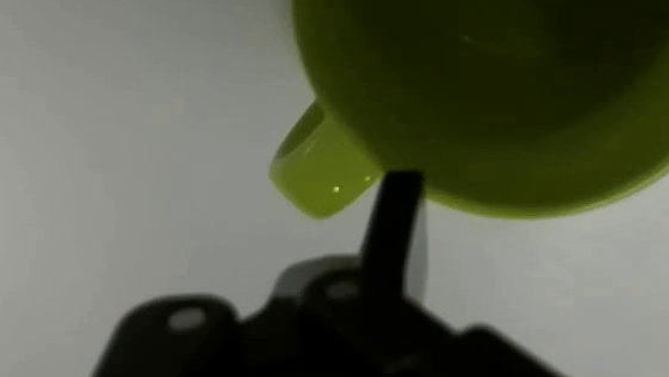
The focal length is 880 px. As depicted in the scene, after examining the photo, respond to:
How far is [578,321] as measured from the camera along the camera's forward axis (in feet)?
0.918

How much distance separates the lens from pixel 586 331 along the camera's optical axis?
28.1cm

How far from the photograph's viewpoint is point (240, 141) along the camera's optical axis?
0.888ft

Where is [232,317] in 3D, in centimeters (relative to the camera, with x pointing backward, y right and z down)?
(-12.0, -1.2, 1.6)

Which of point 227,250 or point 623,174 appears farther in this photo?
point 227,250

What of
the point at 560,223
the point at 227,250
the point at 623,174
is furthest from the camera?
the point at 227,250

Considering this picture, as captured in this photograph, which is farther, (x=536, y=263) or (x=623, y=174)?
(x=536, y=263)

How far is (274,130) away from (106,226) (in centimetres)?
6.5

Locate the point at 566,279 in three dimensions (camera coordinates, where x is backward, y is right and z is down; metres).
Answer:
(-0.273, 0.073, 0.029)

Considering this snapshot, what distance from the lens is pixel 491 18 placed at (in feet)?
0.772

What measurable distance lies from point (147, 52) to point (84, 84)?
0.022 m

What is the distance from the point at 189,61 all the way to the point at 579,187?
134mm

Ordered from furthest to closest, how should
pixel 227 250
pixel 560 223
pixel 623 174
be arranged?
pixel 227 250, pixel 560 223, pixel 623 174

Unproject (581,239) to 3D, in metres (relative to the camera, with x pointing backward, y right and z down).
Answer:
(-0.266, 0.076, 0.016)

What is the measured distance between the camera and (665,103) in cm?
17.6

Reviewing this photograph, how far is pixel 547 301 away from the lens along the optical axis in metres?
0.279

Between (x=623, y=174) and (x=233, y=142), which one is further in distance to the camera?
(x=233, y=142)

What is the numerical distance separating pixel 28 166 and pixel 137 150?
34 millimetres

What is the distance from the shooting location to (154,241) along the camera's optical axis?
0.962ft

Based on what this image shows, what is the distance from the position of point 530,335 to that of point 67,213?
0.490 feet

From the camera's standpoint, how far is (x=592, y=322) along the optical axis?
279mm

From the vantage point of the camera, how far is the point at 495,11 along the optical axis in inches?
9.24

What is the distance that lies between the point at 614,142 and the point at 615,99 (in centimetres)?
2.1
